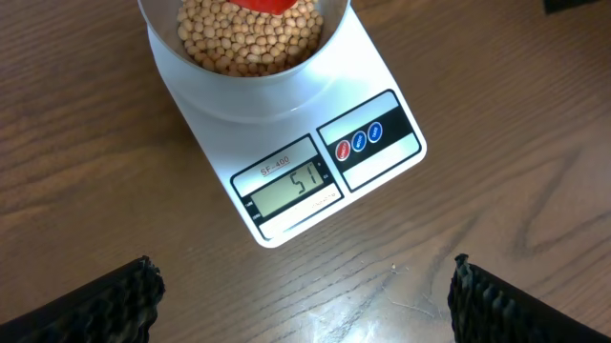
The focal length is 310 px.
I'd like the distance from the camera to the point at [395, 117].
about 240 millimeters
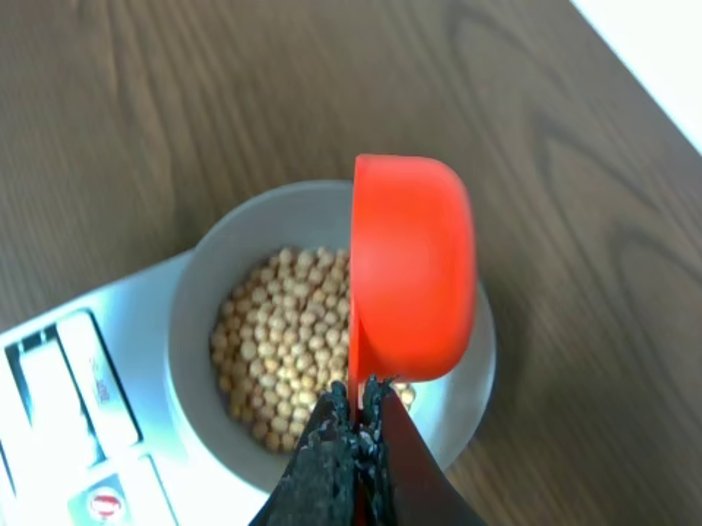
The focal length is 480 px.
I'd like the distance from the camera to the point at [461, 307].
about 102 millimeters
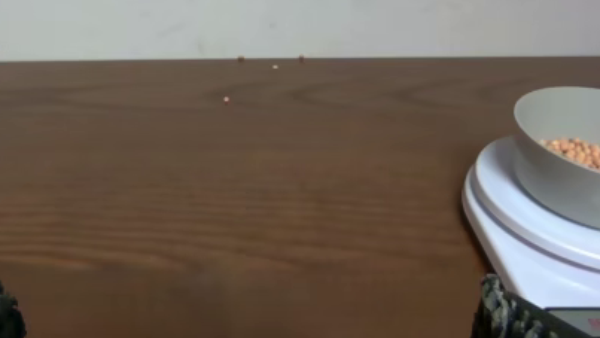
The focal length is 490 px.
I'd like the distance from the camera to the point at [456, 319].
about 300 millimeters
